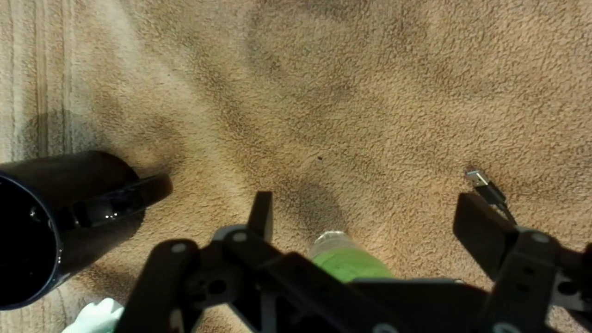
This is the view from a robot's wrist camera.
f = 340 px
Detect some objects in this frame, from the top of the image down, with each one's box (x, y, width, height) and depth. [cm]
1. dark blue mug: [0, 151, 172, 159], 18.6 cm
2. black USB cable: [465, 170, 52, 54], 25.3 cm
3. green bottle: [309, 231, 85, 52], 19.8 cm

